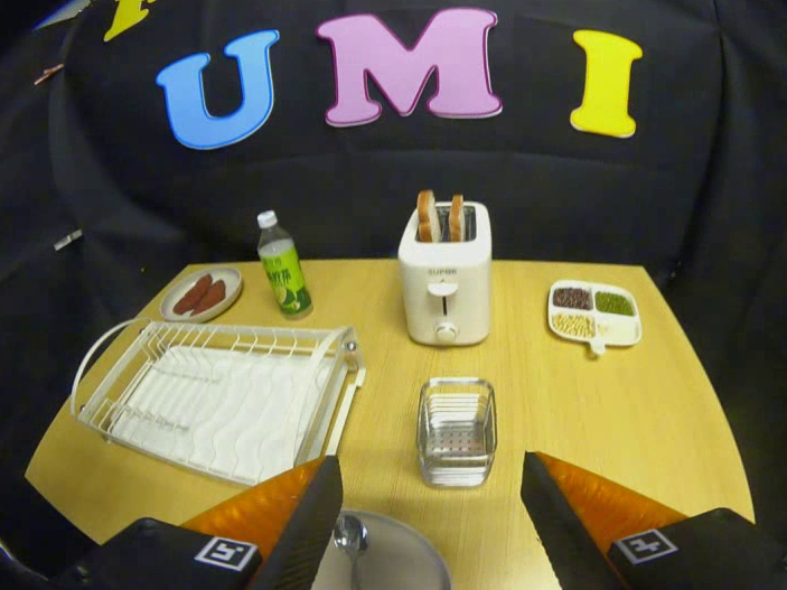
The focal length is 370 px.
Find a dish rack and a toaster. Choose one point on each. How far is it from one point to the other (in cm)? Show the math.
Dish rack: at (217, 396), depth ≈ 46.4 cm
Toaster: at (441, 264), depth ≈ 44.7 cm
Offset across the image ≈ 38.7 cm
Depth offset = 46.4 − 44.7 = 1.7 cm
Total distance = √(offset across the image² + depth offset²) = √(38.7² + 1.7²) = 38.7 cm
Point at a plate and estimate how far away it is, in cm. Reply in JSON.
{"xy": [406, 587], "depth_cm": 25.1}
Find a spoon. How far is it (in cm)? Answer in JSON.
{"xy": [352, 536], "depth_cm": 29.0}
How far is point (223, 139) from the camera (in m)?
0.625
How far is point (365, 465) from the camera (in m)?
0.380
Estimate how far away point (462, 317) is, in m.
0.494
